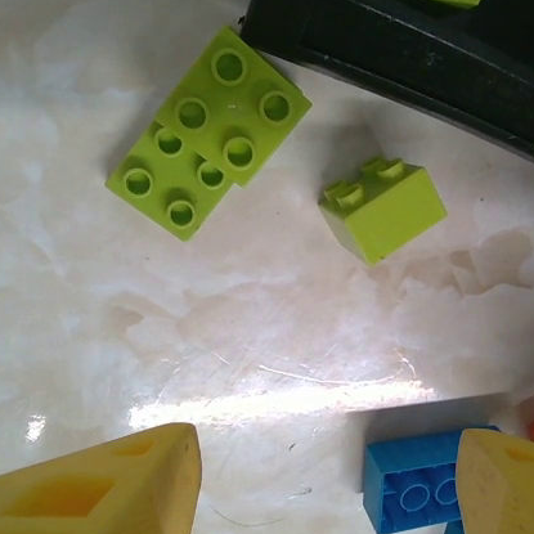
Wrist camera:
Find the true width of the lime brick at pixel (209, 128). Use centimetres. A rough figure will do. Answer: About 3 centimetres.
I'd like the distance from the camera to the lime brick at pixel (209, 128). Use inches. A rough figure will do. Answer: It's about 6 inches away.
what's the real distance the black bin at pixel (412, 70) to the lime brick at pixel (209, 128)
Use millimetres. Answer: Approximately 60 millimetres.
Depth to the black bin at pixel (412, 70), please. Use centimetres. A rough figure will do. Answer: Depth: 15 centimetres.
